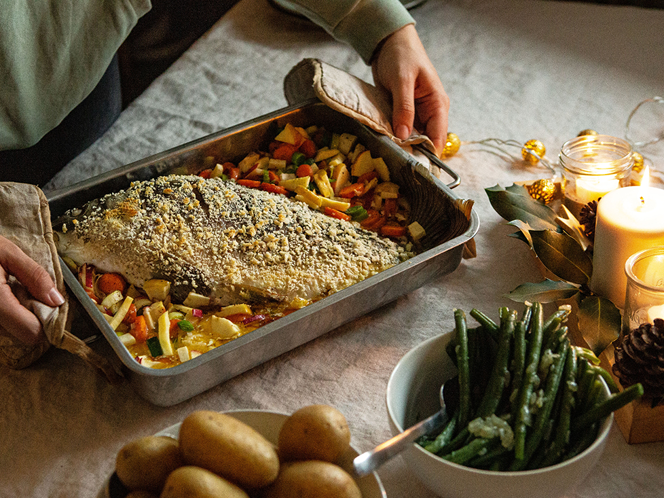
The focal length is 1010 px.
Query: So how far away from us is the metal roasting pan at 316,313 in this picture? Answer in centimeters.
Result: 88.7 cm or so.
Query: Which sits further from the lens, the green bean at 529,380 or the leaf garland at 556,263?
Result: I think the leaf garland.
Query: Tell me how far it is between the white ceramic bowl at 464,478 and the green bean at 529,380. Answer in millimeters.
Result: I get 91 mm.
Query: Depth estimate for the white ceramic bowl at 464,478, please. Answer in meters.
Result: 0.727 m.
